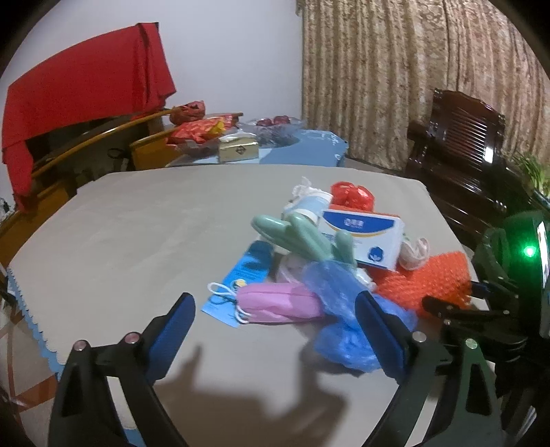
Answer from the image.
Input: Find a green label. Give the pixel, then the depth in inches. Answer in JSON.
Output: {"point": null, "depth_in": null}
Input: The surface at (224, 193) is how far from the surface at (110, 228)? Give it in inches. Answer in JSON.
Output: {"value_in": 10.6}
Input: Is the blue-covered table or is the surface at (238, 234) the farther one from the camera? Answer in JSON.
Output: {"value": "blue-covered table"}
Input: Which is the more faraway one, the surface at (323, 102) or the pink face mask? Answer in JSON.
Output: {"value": "surface at (323, 102)"}
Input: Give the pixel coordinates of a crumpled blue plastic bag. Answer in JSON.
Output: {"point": [344, 309]}
